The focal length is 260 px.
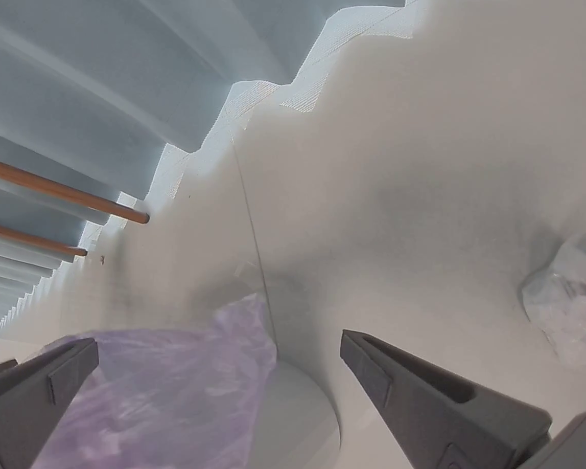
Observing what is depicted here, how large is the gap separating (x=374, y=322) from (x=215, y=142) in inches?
16.80

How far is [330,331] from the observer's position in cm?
30.5

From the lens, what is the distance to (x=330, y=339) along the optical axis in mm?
301

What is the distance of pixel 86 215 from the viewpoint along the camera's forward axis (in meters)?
0.544

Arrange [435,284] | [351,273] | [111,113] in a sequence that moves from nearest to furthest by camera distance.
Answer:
[435,284], [351,273], [111,113]

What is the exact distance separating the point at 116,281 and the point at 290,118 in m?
0.538

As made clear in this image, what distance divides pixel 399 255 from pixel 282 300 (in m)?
0.151

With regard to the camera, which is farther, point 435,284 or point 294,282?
point 294,282

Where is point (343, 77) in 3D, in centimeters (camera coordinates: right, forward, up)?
(9.1, 39.1, 24.6)

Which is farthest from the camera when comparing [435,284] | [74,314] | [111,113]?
[74,314]

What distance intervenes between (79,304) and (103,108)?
580mm

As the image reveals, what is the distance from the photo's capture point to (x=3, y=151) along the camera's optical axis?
0.270 m

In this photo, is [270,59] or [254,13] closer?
[254,13]

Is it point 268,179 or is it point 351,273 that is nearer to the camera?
point 351,273

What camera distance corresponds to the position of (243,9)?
0.264 m

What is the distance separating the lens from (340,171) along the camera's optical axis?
1.160ft

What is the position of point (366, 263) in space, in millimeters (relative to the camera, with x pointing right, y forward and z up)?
(84, 307, -33)

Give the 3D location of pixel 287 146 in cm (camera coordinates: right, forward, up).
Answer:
(-0.5, 40.6, 13.7)

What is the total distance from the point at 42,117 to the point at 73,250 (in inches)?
18.92

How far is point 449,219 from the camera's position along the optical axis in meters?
0.276

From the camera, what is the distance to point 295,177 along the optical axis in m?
0.385

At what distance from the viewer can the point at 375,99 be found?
35.3 centimetres

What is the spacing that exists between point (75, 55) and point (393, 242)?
46.3 cm
